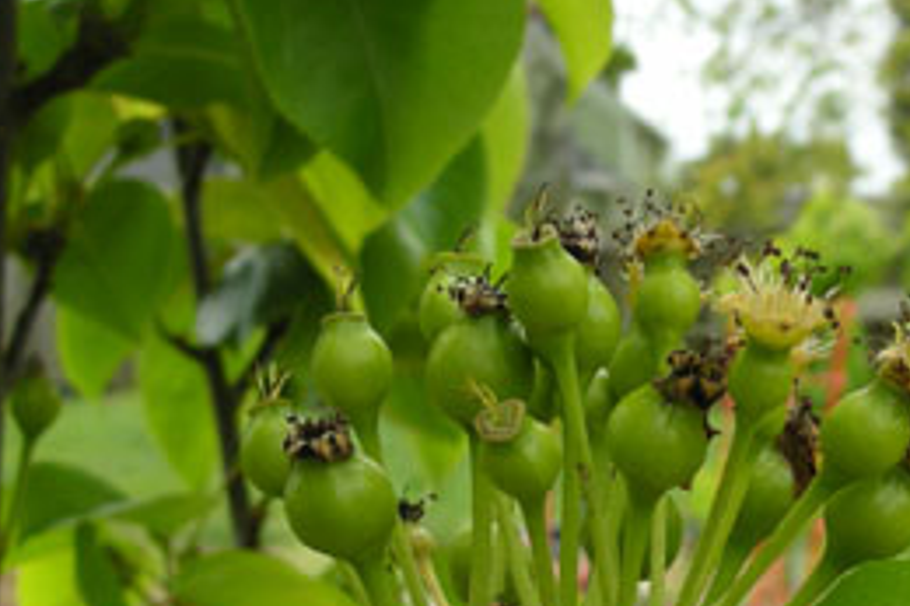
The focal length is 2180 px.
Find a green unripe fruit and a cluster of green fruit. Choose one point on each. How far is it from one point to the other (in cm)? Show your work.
Green unripe fruit: at (656, 443), depth ≈ 22.1 cm
Cluster of green fruit: at (607, 471), depth ≈ 24.1 cm
Gap across the image ≈ 0.6 cm
Depth gap = 24.1 − 22.1 = 2.0 cm
Total distance = √(gap across the image² + depth gap²) = √(0.6² + 2.0²) = 2.1 cm
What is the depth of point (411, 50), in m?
0.281
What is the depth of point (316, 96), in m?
0.275
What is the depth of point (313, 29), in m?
0.277
